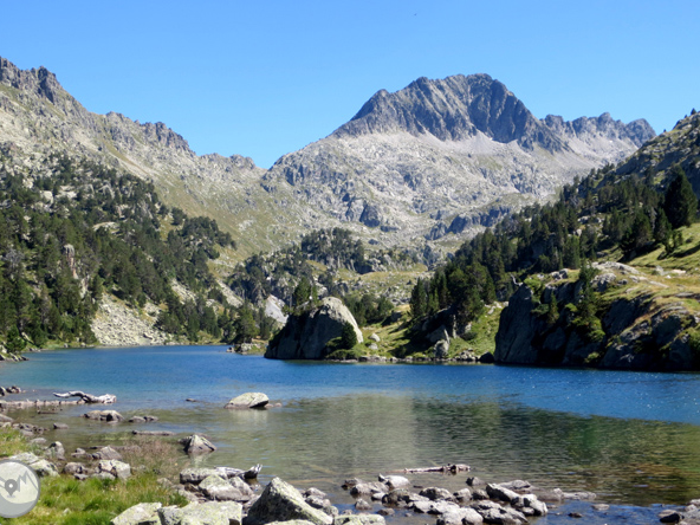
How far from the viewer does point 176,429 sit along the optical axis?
53.4m

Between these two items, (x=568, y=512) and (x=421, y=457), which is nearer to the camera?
(x=568, y=512)

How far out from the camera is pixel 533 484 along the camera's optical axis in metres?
33.9

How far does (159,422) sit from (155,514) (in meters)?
40.5

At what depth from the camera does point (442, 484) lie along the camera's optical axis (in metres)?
34.4

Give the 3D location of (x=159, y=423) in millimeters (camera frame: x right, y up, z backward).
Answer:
(-19085, -16230, -57009)

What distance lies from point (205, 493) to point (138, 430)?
901 inches

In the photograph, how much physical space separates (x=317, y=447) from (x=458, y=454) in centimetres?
1125

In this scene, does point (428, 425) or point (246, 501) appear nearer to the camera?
point (246, 501)

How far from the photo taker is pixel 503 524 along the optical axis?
26746 mm

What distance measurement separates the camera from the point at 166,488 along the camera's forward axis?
94.2 feet

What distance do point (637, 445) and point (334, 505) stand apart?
27.2 m

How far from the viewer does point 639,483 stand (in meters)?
33.4

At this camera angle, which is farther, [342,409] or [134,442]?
[342,409]

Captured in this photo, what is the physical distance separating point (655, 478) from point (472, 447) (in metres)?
14.1

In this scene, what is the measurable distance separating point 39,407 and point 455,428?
4819 centimetres

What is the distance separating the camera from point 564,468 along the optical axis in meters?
37.4

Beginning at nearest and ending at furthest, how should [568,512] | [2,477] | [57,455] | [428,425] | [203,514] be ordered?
1. [2,477]
2. [203,514]
3. [568,512]
4. [57,455]
5. [428,425]

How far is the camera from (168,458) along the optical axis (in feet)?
120

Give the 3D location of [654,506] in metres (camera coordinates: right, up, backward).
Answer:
(15.82, -12.72, -28.81)

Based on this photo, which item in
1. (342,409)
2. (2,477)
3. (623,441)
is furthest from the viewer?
(342,409)

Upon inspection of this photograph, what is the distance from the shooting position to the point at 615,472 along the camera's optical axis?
3602cm

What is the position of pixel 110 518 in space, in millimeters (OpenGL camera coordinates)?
(-8588, -9221, -20503)
